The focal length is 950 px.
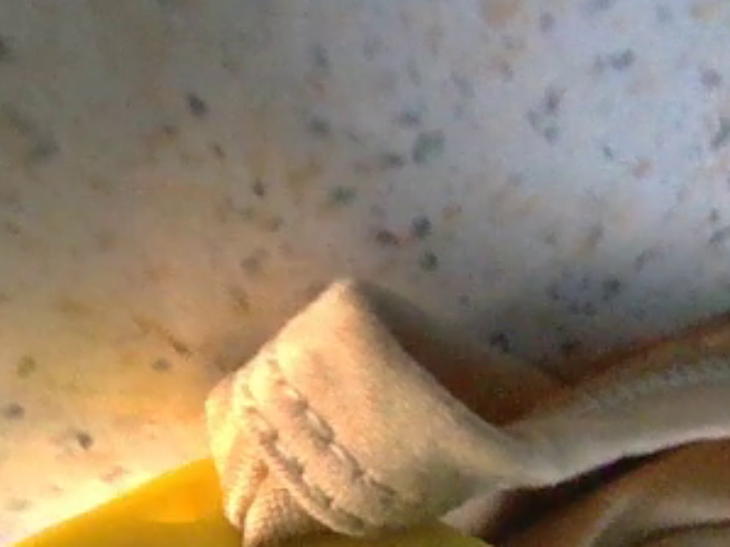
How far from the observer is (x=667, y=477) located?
11.4cm

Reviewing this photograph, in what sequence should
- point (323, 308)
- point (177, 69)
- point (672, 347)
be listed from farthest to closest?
point (672, 347)
point (323, 308)
point (177, 69)

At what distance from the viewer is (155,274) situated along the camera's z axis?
0.251ft

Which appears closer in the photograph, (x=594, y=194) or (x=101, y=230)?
(x=101, y=230)

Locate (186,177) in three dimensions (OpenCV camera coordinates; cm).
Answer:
(-1.3, -0.7, 7.0)

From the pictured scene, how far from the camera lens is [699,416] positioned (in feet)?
0.348

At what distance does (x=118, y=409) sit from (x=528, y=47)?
0.048 metres

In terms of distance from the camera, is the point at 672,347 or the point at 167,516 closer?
the point at 167,516

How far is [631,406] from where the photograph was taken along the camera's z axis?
0.103 meters

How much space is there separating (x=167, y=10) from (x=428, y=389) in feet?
0.126

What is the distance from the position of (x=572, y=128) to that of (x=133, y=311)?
41 mm

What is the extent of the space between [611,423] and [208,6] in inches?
2.42

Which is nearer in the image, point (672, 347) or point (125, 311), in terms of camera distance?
point (125, 311)

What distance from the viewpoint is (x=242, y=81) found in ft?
0.216

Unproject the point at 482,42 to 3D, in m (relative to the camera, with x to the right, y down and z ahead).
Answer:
(0.009, -0.018, 0.072)

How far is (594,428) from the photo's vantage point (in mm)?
98

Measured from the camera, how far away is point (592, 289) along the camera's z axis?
105 mm

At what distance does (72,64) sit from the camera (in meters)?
0.059

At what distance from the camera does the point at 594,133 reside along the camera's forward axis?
8.6 centimetres

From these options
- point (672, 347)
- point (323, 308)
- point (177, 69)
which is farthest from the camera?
point (672, 347)

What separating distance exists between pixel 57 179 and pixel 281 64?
18 millimetres

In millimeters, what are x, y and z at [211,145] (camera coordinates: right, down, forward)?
(-11, -9, 69)

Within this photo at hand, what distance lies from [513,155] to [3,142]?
4.3 cm
